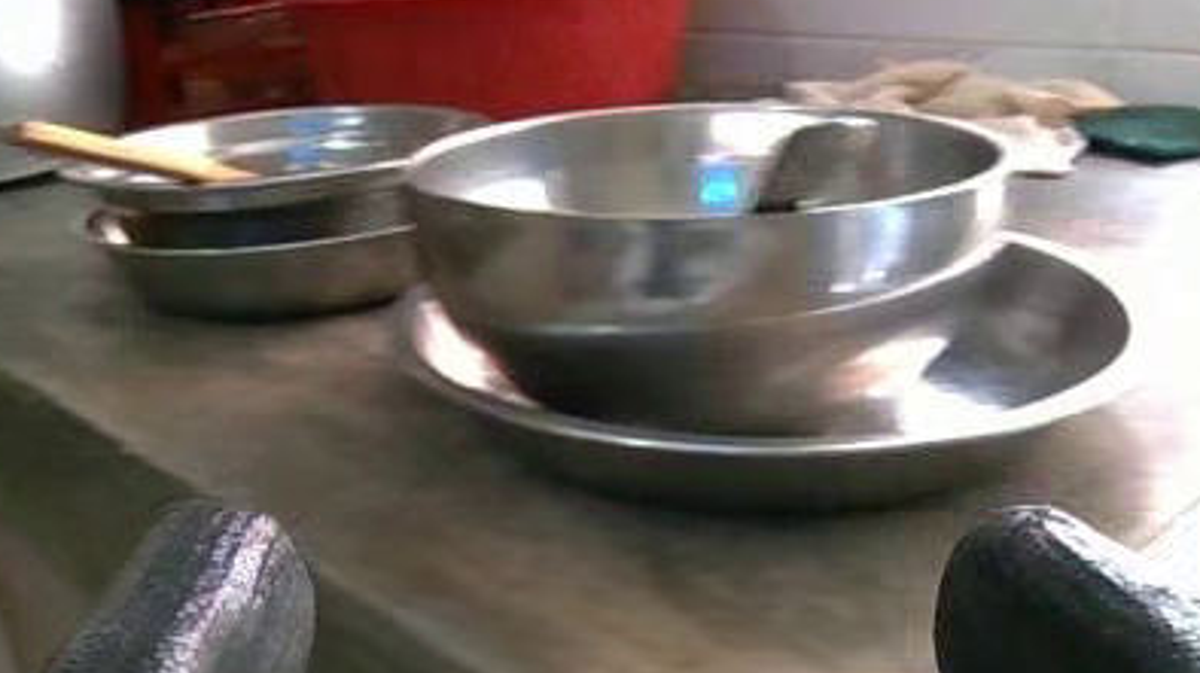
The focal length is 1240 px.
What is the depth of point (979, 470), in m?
0.26
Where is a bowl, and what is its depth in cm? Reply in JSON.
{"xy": [714, 251], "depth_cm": 24.7}
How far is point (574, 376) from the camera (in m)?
0.28
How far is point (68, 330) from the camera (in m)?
0.43
